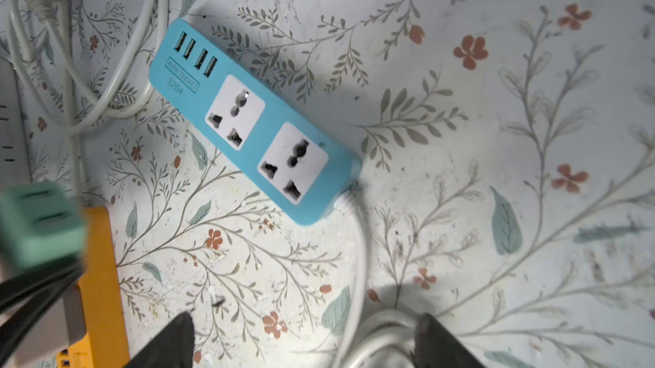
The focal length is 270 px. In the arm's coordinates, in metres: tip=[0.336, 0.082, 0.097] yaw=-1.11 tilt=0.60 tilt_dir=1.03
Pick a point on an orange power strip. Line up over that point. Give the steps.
Orange power strip: pixel (96, 357)
Where the gripper would land: (353, 263)
Error right in the image: about -0.213 m
Error up in the image: about -0.090 m
Image right, in the arm's axes = (cos(yaw), sin(yaw)) = (cos(-1.11), sin(-1.11)) = (0.445, -0.896)
Image up, in the arm's axes = (-sin(yaw), cos(yaw)) = (0.896, 0.445)
Move = error right * image right + error up * image up = -0.213 * (0.445, -0.896) + (-0.090) * (0.896, 0.445) = (-0.175, 0.151) m
New position = tip + move = (0.336, 0.082) + (-0.175, 0.151) = (0.161, 0.233) m
Length of the move = sqrt((-0.175)^2 + 0.151^2) = 0.231 m
Lined up before the move (within 0.02 m)? 0.231 >= 0.02, so no
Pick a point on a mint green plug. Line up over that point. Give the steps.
Mint green plug: pixel (40, 221)
Where the gripper would land: (353, 263)
Error right in the image: about -0.125 m
Error up in the image: about 0.031 m
Image right, in the arm's axes = (cos(yaw), sin(yaw)) = (cos(-1.11), sin(-1.11)) = (0.445, -0.896)
Image up, in the arm's axes = (-sin(yaw), cos(yaw)) = (0.896, 0.445)
Move = error right * image right + error up * image up = -0.125 * (0.445, -0.896) + 0.031 * (0.896, 0.445) = (-0.028, 0.126) m
New position = tip + move = (0.336, 0.082) + (-0.028, 0.126) = (0.308, 0.208) m
Length of the move = sqrt((-0.028)^2 + 0.126^2) = 0.129 m
Lined up before the move (within 0.02 m)? 0.129 >= 0.02, so no
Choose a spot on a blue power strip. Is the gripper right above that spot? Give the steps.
Blue power strip: pixel (290, 158)
Where the gripper would land: (353, 263)
Error right in the image: about -0.031 m
Error up in the image: about 0.062 m
Image right, in the arm's axes = (cos(yaw), sin(yaw)) = (cos(-1.11), sin(-1.11)) = (0.445, -0.896)
Image up, in the arm's axes = (-sin(yaw), cos(yaw)) = (0.896, 0.445)
Move = error right * image right + error up * image up = -0.031 * (0.445, -0.896) + 0.062 * (0.896, 0.445) = (0.042, 0.055) m
New position = tip + move = (0.336, 0.082) + (0.042, 0.055) = (0.378, 0.137) m
Length of the move = sqrt(0.042^2 + 0.055^2) = 0.069 m
Lined up (within 0.02 m)? 0.069 >= 0.02, so no
